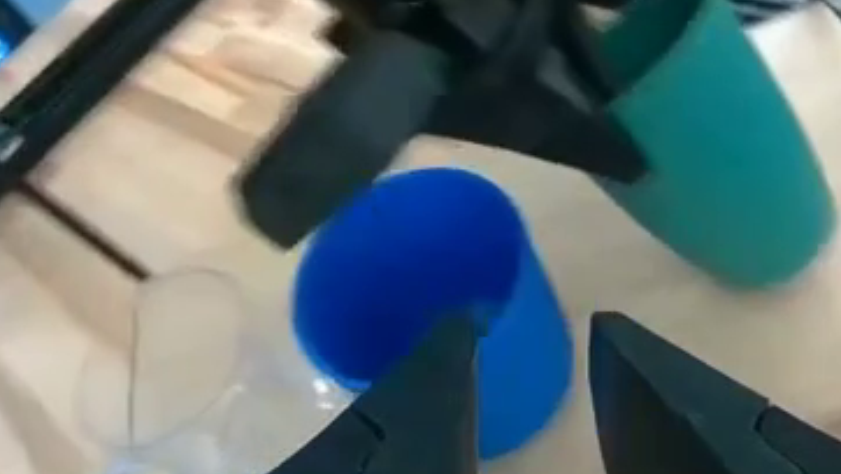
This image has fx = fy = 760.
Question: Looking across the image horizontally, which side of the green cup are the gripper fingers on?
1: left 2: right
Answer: 1

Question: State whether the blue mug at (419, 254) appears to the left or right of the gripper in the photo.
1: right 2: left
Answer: 2

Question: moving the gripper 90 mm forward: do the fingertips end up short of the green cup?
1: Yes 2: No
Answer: 1

